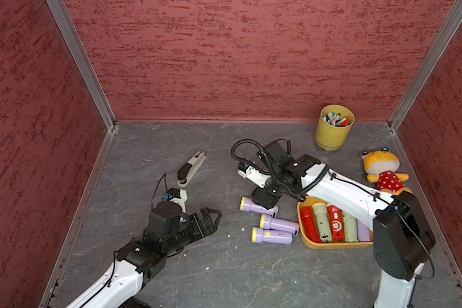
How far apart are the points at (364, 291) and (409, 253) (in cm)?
39.8
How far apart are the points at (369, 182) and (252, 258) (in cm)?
48.2
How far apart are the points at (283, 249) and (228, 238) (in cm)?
17.1
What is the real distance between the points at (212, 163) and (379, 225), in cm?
70.6
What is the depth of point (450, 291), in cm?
83.0
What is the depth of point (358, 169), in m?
1.095
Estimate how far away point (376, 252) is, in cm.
52.6
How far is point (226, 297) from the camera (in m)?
0.813
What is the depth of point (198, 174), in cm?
106.7
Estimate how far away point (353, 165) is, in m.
1.105
